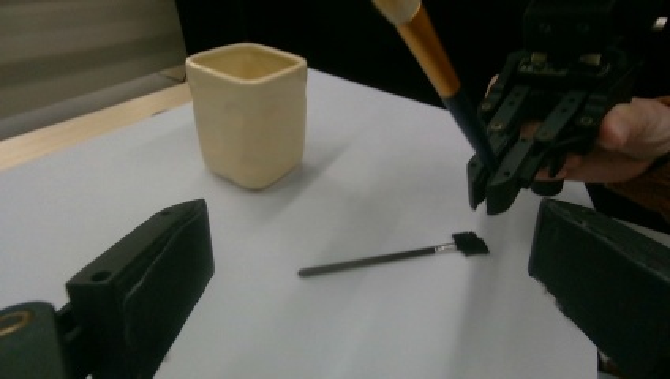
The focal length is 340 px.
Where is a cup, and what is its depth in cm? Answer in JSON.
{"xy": [259, 130], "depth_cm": 28.4}
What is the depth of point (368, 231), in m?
0.300
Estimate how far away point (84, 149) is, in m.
0.358
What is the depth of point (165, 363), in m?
0.198
